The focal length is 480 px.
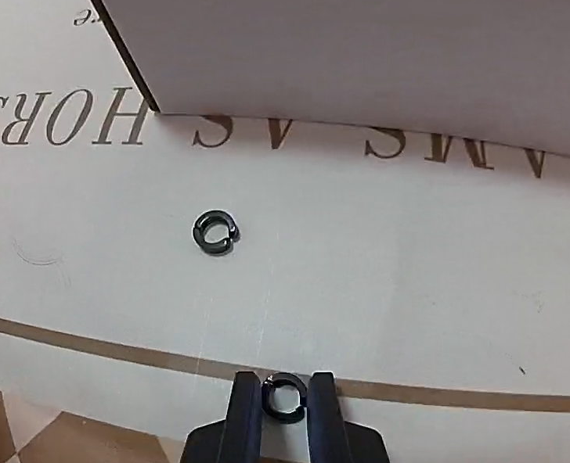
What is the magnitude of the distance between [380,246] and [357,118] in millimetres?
46

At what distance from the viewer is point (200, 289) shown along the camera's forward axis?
0.143 meters

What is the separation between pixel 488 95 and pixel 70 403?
15.9 cm

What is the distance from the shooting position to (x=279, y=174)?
156 millimetres

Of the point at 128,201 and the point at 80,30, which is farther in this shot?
the point at 80,30

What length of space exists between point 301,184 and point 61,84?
120 millimetres

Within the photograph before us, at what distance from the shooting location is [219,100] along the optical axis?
161 mm

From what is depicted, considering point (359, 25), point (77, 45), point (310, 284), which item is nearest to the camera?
point (359, 25)

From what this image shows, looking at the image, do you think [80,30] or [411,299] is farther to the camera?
[80,30]

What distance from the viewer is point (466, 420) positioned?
0.119 metres

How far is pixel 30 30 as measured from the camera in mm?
212

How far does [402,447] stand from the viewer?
118mm

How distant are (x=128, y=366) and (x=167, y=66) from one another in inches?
3.75

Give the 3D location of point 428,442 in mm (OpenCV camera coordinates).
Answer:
(39, 57, 118)

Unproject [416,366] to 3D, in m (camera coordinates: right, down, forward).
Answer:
(0.037, 0.037, 0.127)

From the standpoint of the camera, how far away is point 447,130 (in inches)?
6.02

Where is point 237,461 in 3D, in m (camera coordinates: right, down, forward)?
(-0.009, 0.045, 0.086)

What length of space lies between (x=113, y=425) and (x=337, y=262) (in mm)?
83

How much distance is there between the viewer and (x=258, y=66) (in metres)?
0.142

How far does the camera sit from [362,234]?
0.144 metres

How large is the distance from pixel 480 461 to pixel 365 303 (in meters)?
0.056

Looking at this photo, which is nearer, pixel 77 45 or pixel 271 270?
pixel 271 270

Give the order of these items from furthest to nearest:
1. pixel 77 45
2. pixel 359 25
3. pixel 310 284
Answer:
pixel 77 45, pixel 310 284, pixel 359 25
